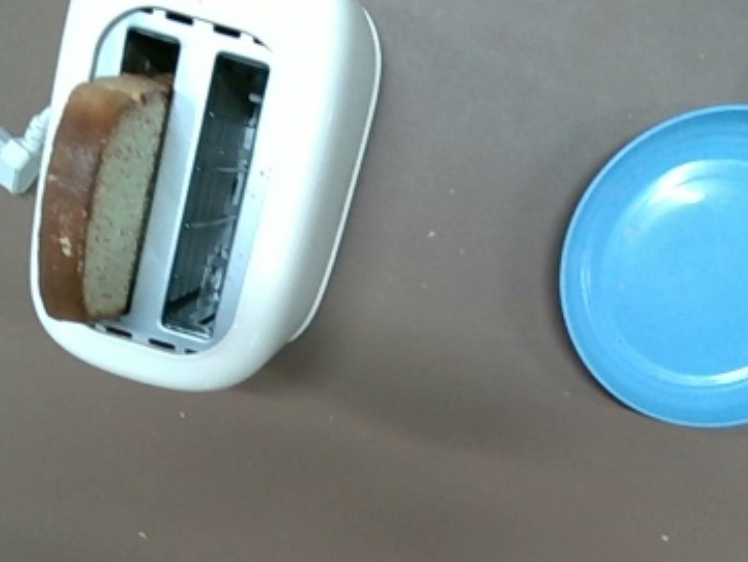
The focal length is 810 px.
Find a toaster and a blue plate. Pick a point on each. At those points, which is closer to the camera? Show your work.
Toaster: pixel (299, 19), depth ≈ 34.6 cm
Blue plate: pixel (722, 262), depth ≈ 50.7 cm
Depths: 34.6 < 50.7
Closer: toaster
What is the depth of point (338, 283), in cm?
53.7
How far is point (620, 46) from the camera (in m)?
0.48
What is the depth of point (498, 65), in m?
0.49
